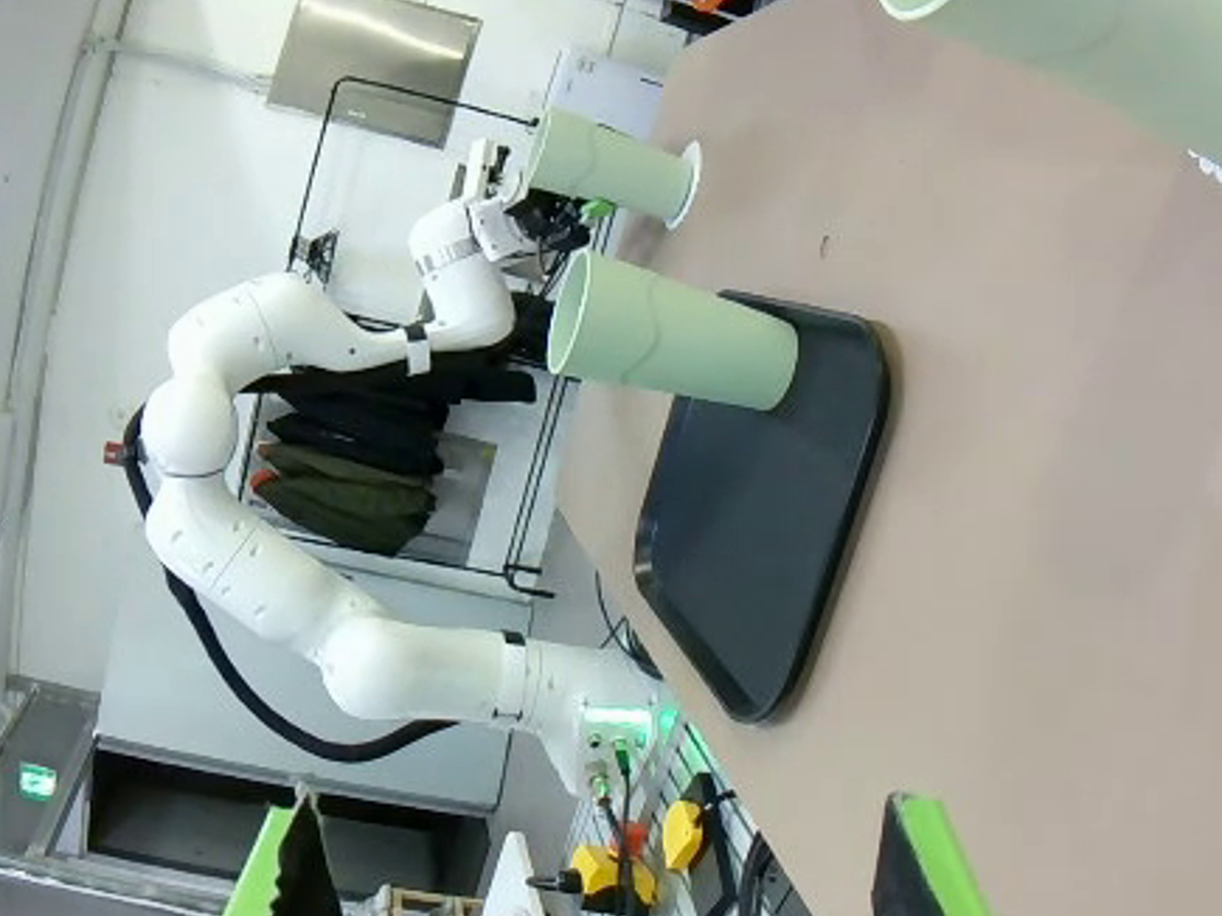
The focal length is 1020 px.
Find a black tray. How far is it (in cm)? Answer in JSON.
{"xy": [751, 509], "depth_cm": 70.4}
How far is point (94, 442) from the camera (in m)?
4.264
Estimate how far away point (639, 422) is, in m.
1.013
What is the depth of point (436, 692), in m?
1.090
